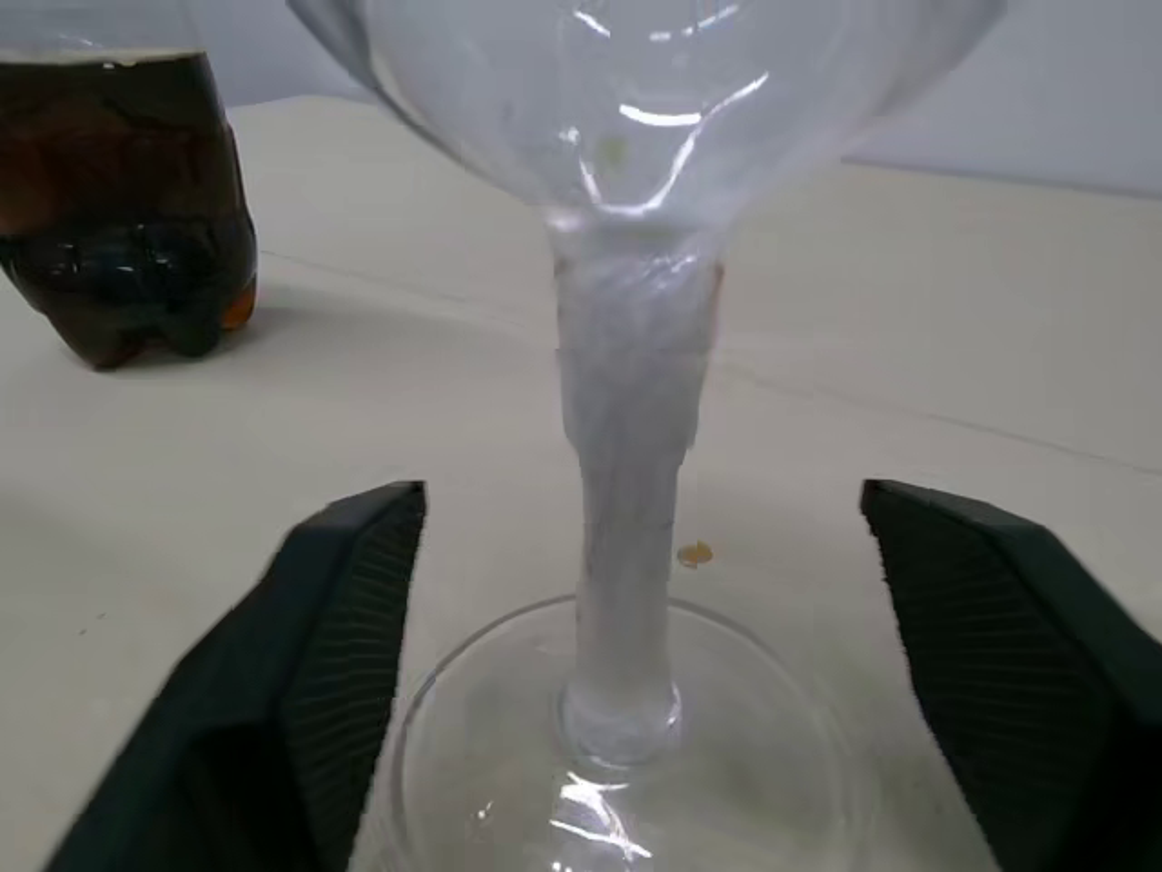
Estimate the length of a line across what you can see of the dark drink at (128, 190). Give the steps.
Actual size ≈ 10.0 cm
Opposite edges: (128, 51), (128, 360)
Size in the image = 360 − 51 = 309 px
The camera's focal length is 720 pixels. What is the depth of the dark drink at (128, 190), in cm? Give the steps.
Depth = focal length × actual size ÷ size in the image = 720 × 10.0 ÷ 309 = 23.3 cm
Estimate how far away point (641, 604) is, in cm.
9.9
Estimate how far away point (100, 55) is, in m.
0.201
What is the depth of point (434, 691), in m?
0.133
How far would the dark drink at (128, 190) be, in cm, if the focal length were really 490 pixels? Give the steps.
Depth = focal length × actual size ÷ size in the image = 490 × 10.0 ÷ 309 = 15.9 cm
